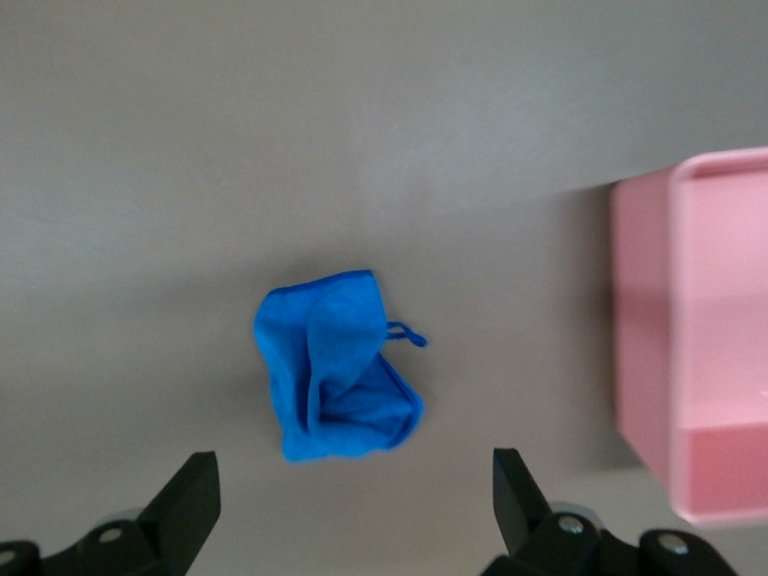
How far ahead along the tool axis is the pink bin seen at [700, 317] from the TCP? 8.7 in forward.
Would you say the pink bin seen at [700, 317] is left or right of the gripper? The pink bin seen at [700, 317]? right.
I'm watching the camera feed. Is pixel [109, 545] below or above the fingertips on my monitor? Pixel [109, 545] appears below the fingertips in the image.
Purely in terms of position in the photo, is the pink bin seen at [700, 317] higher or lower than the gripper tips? In the photo, the pink bin seen at [700, 317] appears higher than the gripper tips.
